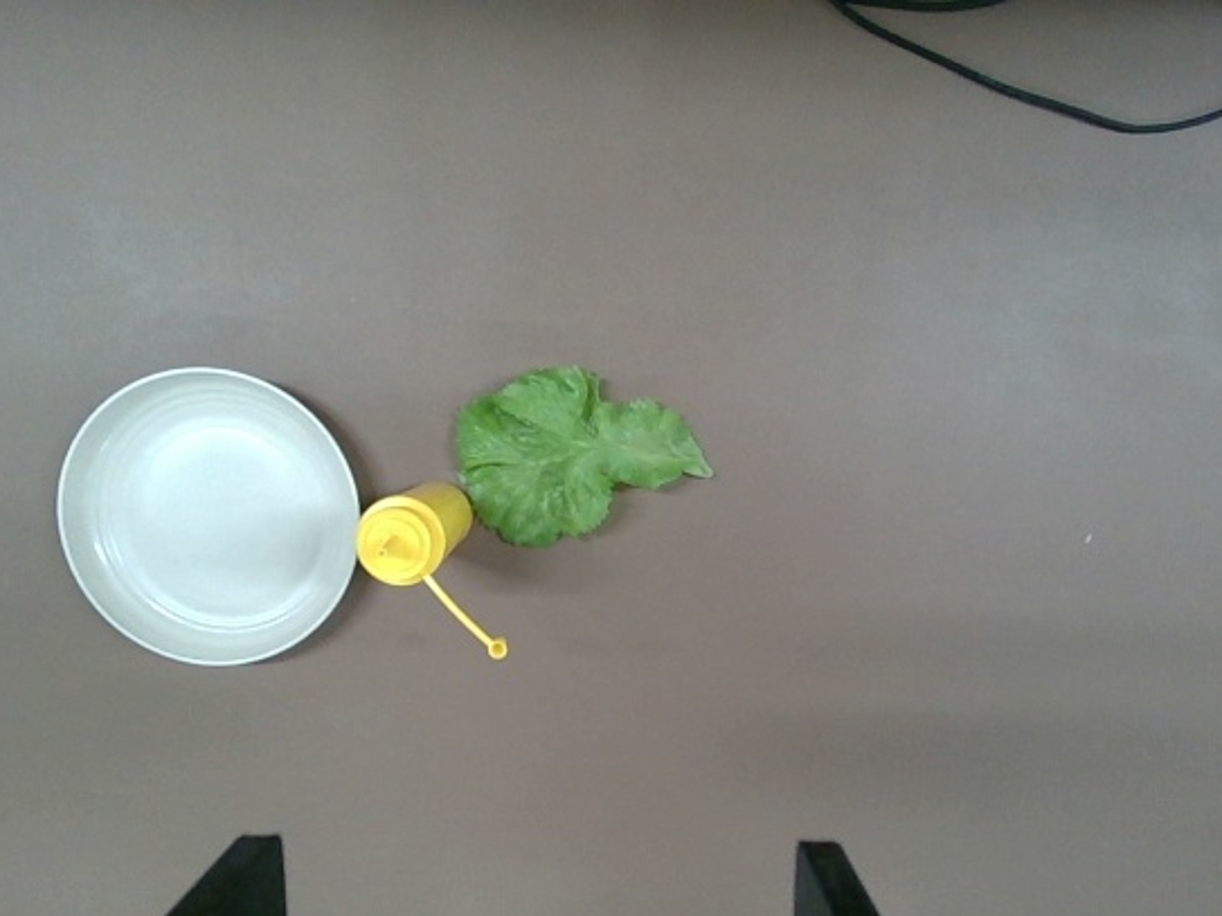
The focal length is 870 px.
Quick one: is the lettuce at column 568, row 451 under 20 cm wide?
Yes.

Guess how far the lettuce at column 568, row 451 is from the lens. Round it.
About 59 cm.

